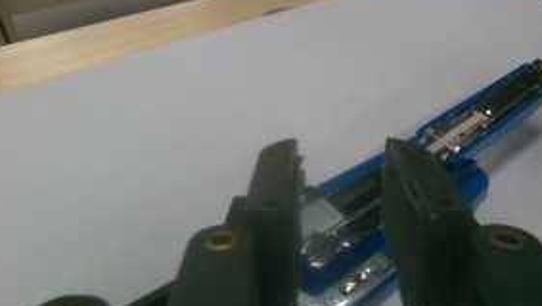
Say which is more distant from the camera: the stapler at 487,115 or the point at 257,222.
stapler at 487,115
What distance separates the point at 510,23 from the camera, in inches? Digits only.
14
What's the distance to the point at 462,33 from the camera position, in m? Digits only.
0.35
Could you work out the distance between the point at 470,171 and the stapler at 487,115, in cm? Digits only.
3
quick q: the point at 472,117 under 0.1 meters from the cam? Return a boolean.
False
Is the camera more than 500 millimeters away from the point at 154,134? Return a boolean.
False
